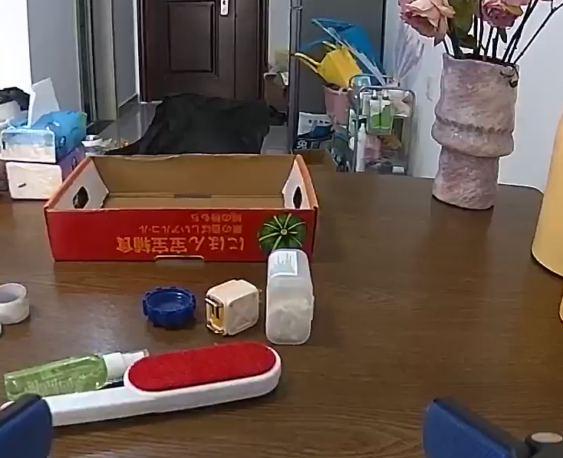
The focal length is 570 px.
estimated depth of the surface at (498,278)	68.3 centimeters
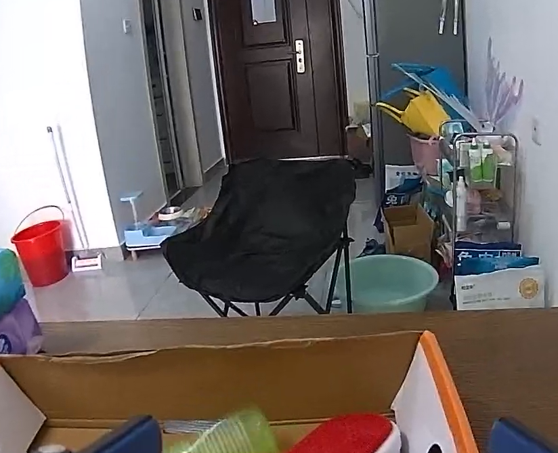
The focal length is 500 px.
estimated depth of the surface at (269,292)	137.8 centimeters
